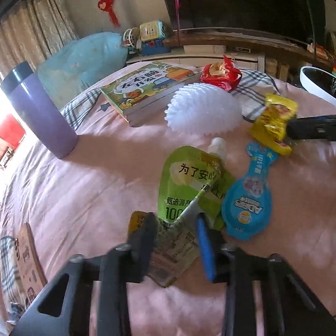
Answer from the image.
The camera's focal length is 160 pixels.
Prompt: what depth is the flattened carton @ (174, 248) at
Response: about 109mm

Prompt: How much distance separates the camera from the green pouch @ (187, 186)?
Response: about 127mm

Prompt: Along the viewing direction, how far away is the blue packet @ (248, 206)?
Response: about 114mm

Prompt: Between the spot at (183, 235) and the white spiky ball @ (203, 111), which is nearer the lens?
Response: the spot at (183, 235)

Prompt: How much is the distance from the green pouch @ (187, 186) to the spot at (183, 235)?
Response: about 39mm

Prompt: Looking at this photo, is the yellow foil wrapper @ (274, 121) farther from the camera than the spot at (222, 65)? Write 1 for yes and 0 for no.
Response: 0

